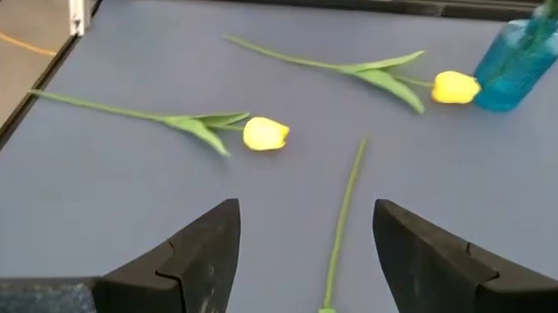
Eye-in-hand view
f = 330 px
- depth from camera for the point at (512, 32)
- The point at (512, 32) sits about 35.0 centimetres away.
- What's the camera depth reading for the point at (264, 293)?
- Around 27.3 centimetres.
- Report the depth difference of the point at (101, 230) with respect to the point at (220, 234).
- About 22.2 centimetres.
